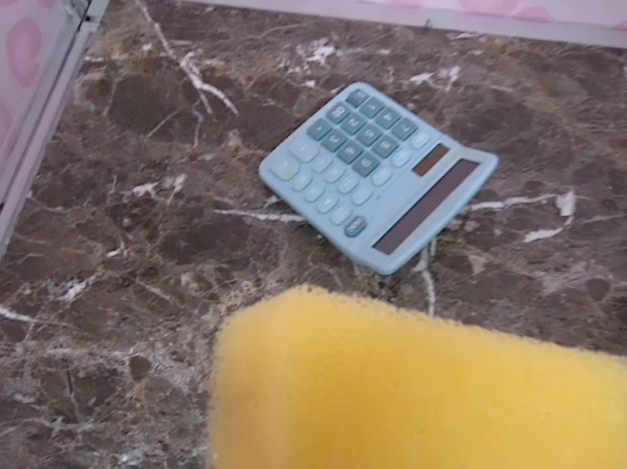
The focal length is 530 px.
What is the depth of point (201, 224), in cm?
41.1
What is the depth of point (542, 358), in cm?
11.9
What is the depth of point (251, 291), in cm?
38.9
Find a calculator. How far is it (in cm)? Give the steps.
Pixel: (374, 175)
Edges: (319, 232), (421, 118)
Size in pixels = sqrt((421 - 319)^2 + (232 - 118)^2) = 153 px
Real size: about 12.0 cm
Distance = focal length * real size / size in pixels = 530 * 12.0 / 153 = 41.6 cm
